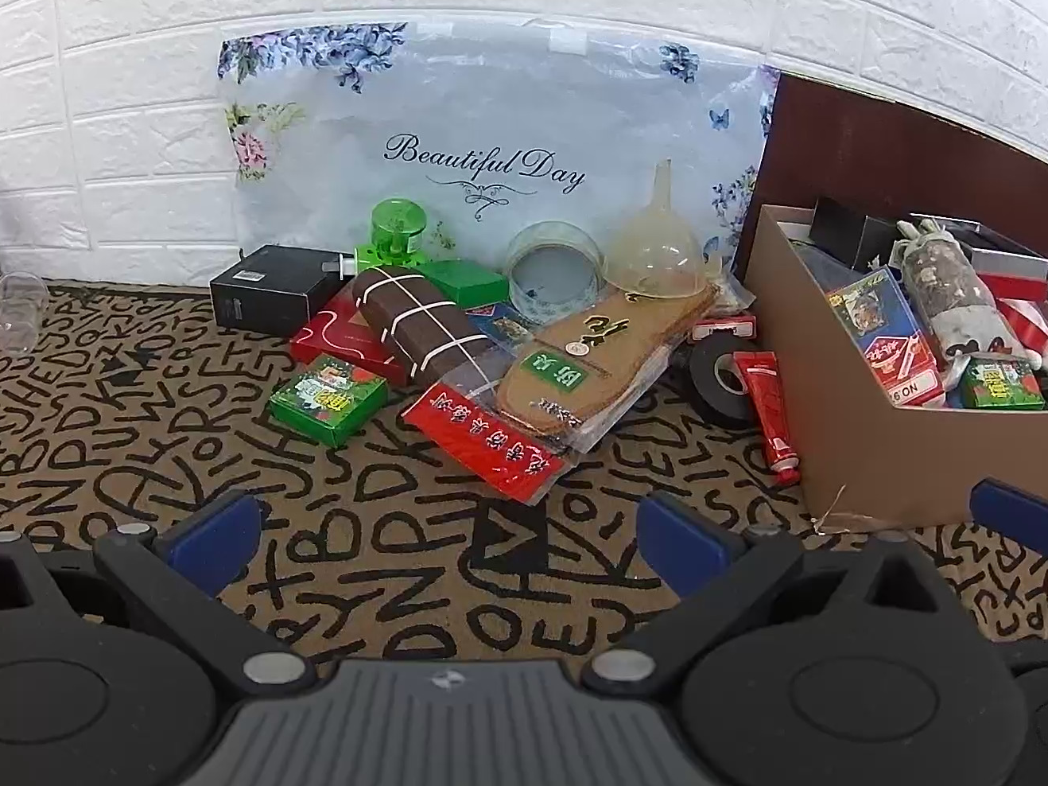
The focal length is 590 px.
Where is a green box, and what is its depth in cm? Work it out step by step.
Position in the image: (329, 400)
Edge pixels: (295, 432), (360, 367)
Size in pixels = √((360 - 295)² + (432 - 367)²) = 92 px
Physical size ≈ 6.6 cm
Distance from the camera = focal length × physical size / size in pixels = 590 × 6.6 / 92 = 42.3 cm
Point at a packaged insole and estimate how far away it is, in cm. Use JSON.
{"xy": [595, 363], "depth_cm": 38.4}
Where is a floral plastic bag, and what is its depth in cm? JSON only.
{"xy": [496, 148], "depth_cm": 47.5}
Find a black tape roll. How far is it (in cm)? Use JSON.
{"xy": [723, 380], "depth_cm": 42.2}
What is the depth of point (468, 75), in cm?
44.0
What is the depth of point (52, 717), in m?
0.04
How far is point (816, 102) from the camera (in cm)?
40.4
